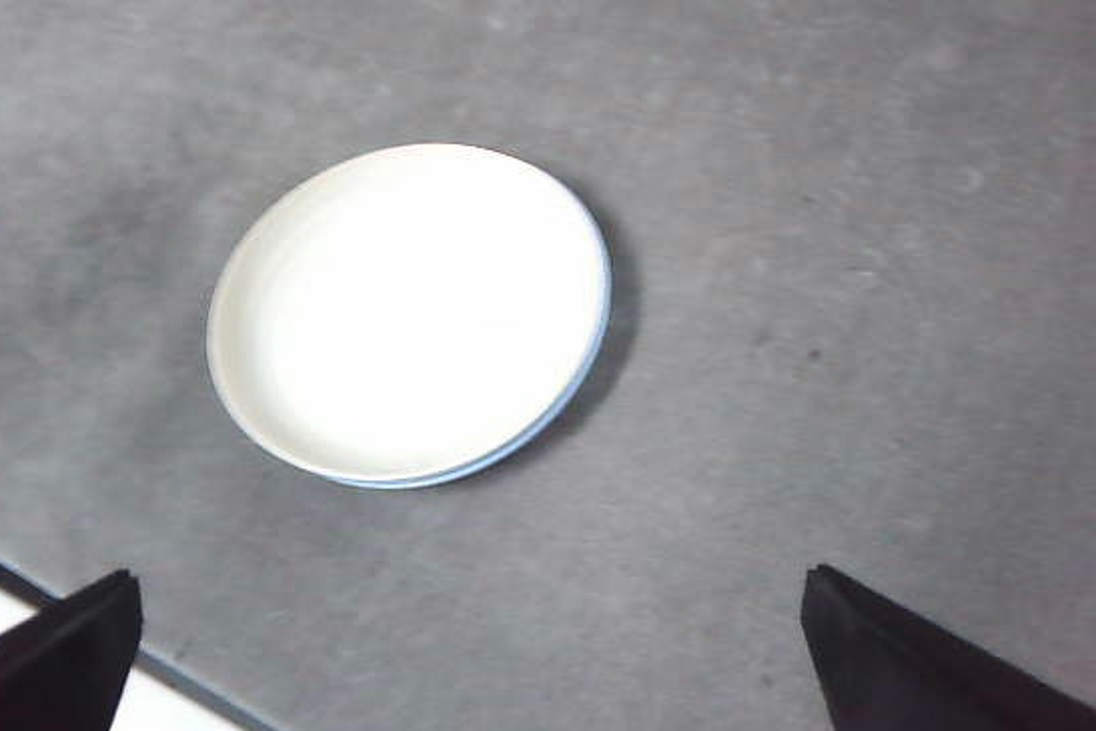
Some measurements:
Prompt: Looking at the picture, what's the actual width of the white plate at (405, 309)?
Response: 21.5 centimetres.

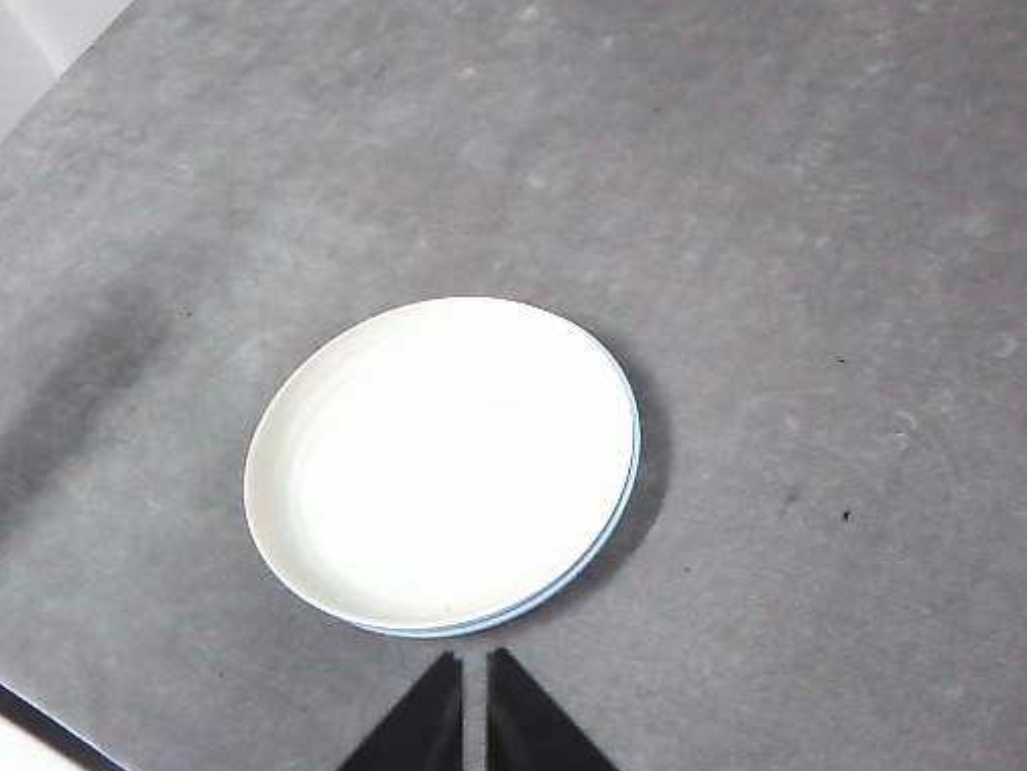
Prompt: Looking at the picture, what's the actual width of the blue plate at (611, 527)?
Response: 21.1 centimetres.

